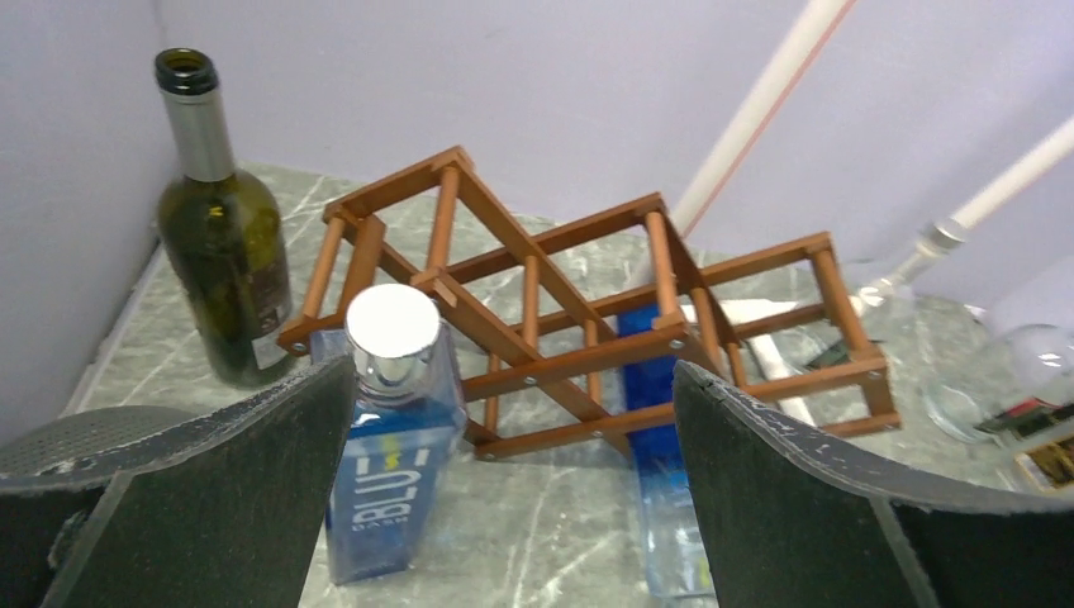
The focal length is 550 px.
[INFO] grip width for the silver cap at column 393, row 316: 3.0 cm
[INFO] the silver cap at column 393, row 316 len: 4.3 cm
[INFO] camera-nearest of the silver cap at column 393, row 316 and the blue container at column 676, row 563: the silver cap
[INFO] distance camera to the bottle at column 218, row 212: 33.8 cm
